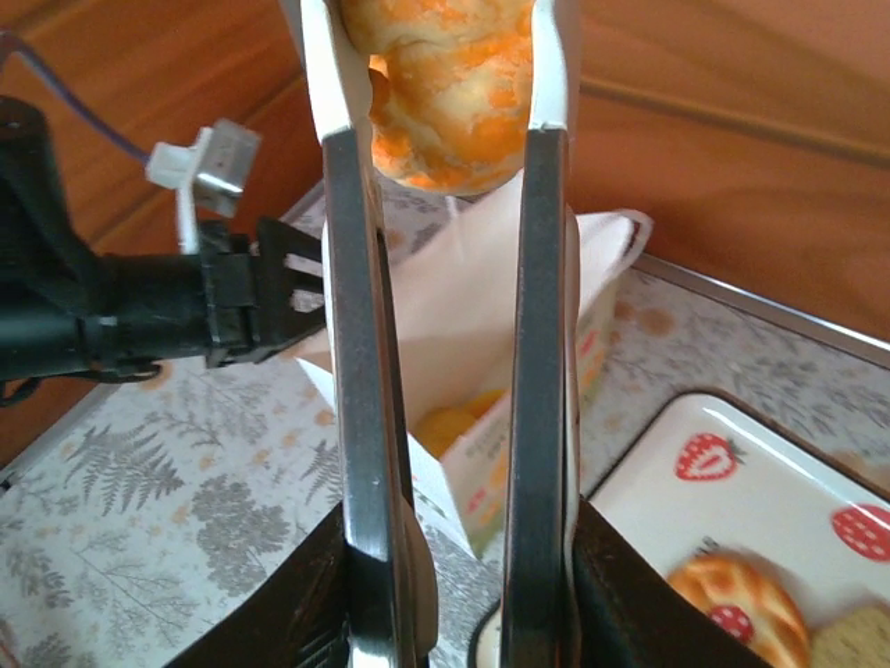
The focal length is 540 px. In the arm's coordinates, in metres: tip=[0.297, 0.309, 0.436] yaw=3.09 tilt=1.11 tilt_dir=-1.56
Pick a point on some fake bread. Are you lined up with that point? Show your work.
Fake bread: pixel (449, 61)
Going straight down, the gripper lands: below the picture
Gap right in the picture ≈ 0.004 m
Gap up in the picture ≈ 0.082 m
Picture right, in the arm's axes = (cos(yaw), sin(yaw)) = (cos(3.09), sin(3.09)) = (-0.999, 0.052)
Picture up, in the arm's axes = (-sin(yaw), cos(yaw)) = (-0.052, -0.999)
Move = gap right × picture right + gap up × picture up = 0.004 × (-0.999, 0.052) + 0.082 × (-0.052, -0.999) = (-0.008, -0.082) m
New position = tip + move = (0.297, 0.309) + (-0.008, -0.082) = (0.289, 0.227) m
Distance to move = √((-0.008)² + (-0.082)²) = 0.082 m
Lined up (within 0.02 m)? 0.082 ≥ 0.02, so no
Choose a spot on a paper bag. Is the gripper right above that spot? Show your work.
Paper bag: pixel (455, 285)
Going straight down, the gripper lands: below the picture
Gap right in the picture ≈ -0.023 m
Gap up in the picture ≈ 0.243 m
Picture right, in the arm's axes = (cos(yaw), sin(yaw)) = (cos(3.09), sin(3.09)) = (-0.999, 0.052)
Picture up, in the arm's axes = (-sin(yaw), cos(yaw)) = (-0.052, -0.999)
Move = gap right × picture right + gap up × picture up = -0.023 × (-0.999, 0.052) + 0.243 × (-0.052, -0.999) = (0.010, -0.244) m
New position = tip + move = (0.297, 0.309) + (0.010, -0.244) = (0.307, 0.065) m
Distance to move = √(0.010² + (-0.244)²) = 0.244 m
Lined up (within 0.02 m)? 0.244 ≥ 0.02, so no
